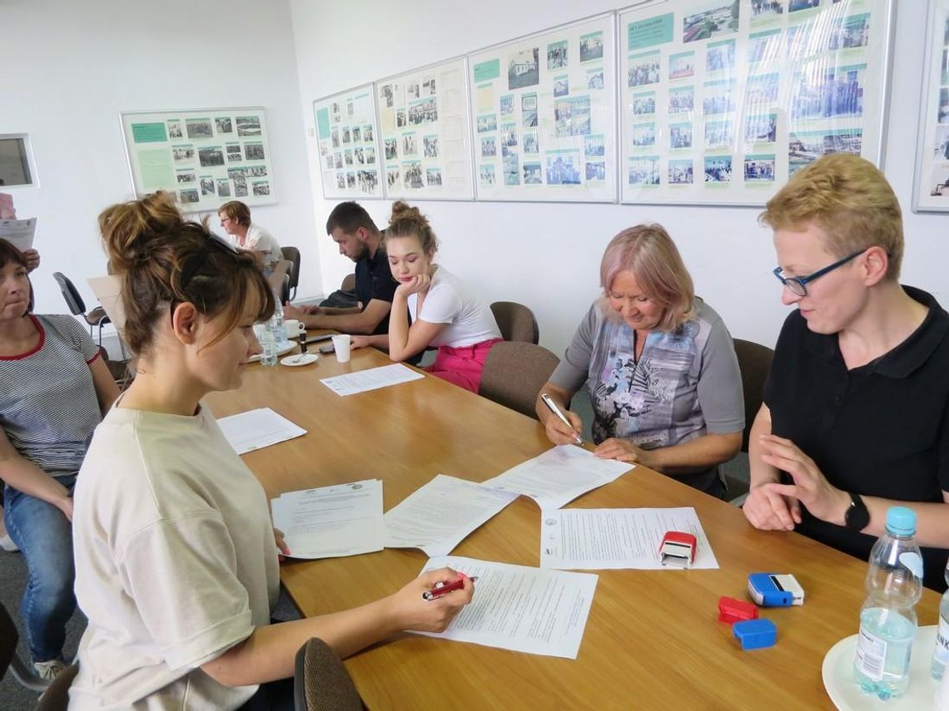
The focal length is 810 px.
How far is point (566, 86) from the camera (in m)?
2.889
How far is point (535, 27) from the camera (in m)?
2.982
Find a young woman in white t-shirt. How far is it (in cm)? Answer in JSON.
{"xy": [433, 305], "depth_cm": 223.4}
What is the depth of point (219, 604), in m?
0.984
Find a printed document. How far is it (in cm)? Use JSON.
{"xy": [521, 607], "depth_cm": 110.5}
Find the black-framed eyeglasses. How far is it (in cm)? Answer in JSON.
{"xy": [805, 281], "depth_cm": 116.0}
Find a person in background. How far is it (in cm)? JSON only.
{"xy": [653, 367], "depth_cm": 162.7}
